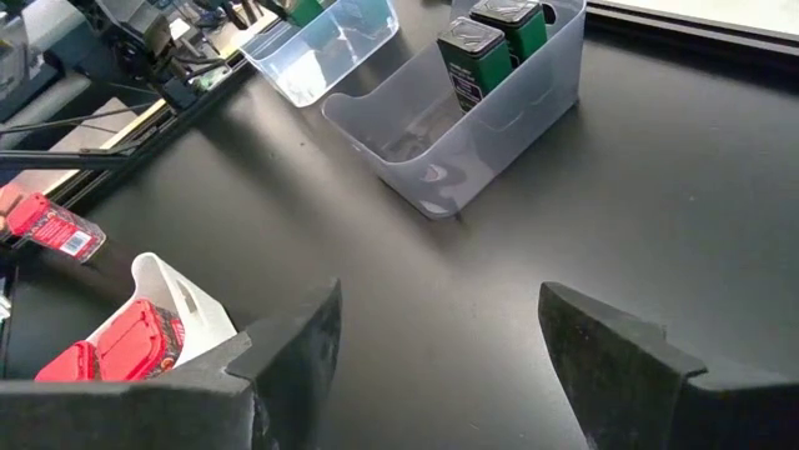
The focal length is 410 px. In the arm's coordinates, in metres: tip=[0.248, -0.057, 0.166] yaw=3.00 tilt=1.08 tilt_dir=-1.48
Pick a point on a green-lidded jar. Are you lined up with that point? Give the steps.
Green-lidded jar: pixel (472, 44)
Going straight down, the gripper lands at: (540, 430)
Error right in the picture ≈ 0.015 m (as if seen from straight overhead; perspective puts the point's pixel left of the landing spot)
Error up in the picture ≈ 0.252 m
Picture right, in the arm's axes = (cos(yaw), sin(yaw)) = (cos(3.00), sin(3.00)) = (-0.990, 0.141)
Picture up, in the arm's axes = (-sin(yaw), cos(yaw)) = (-0.141, -0.990)
Move = error right × picture right + error up × picture up = 0.015 × (-0.990, 0.141) + 0.252 × (-0.141, -0.990) = (-0.050, -0.247) m
New position = tip + move = (0.248, -0.057) + (-0.050, -0.247) = (0.198, -0.304) m
Length of the move = √((-0.050)² + (-0.247)²) = 0.252 m
Lined up (within 0.02 m)? 0.252 ≥ 0.02, so no
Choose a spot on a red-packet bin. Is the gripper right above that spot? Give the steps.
Red-packet bin: pixel (73, 368)
Going straight down, the gripper lands at: (540, 430)
Error right in the picture ≈ -0.304 m
Error up in the picture ≈ 0.047 m
Picture right, in the arm's axes = (cos(yaw), sin(yaw)) = (cos(3.00), sin(3.00)) = (-0.990, 0.141)
Picture up, in the arm's axes = (-sin(yaw), cos(yaw)) = (-0.141, -0.990)
Move = error right × picture right + error up × picture up = -0.304 × (-0.990, 0.141) + 0.047 × (-0.141, -0.990) = (0.294, -0.089) m
New position = tip + move = (0.248, -0.057) + (0.294, -0.089) = (0.542, -0.146) m
Length of the move = √(0.294² + (-0.089)²) = 0.307 m
Lined up (within 0.02 m)? 0.307 ≥ 0.02, so no
